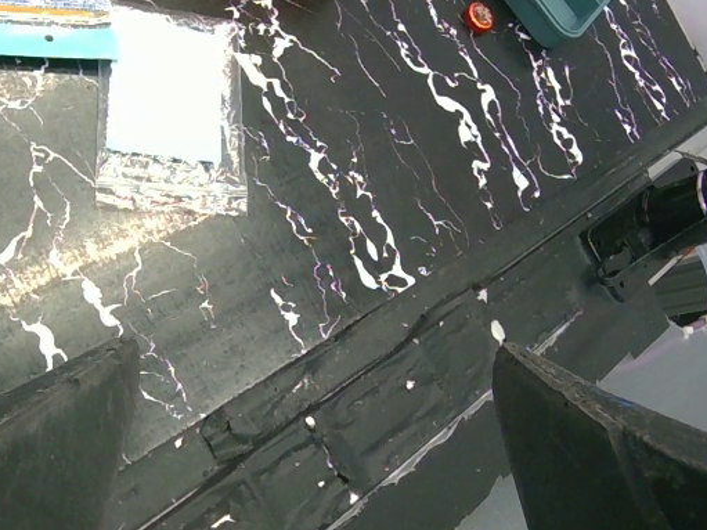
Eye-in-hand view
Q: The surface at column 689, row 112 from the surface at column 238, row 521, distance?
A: Approximately 61.7 cm
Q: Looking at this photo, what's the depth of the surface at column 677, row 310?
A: Approximately 55.9 cm
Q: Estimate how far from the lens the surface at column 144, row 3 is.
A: Approximately 37.4 cm
